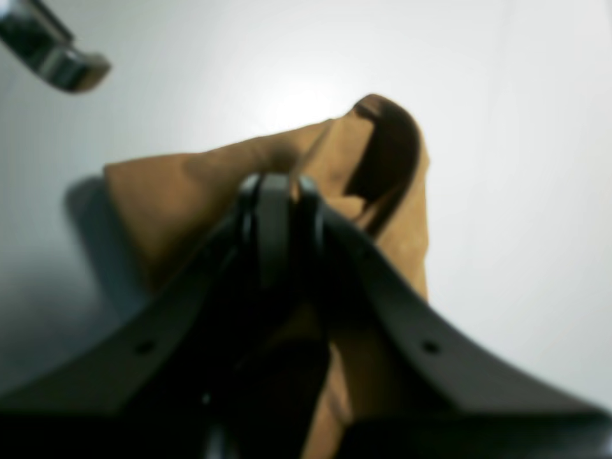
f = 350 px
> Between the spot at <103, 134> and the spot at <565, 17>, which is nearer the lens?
spot at <103, 134>
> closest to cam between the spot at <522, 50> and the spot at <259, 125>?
spot at <259, 125>
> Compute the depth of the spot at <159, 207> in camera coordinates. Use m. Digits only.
0.170
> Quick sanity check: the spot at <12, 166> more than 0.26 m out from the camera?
no
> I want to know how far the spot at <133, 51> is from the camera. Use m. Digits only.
0.178
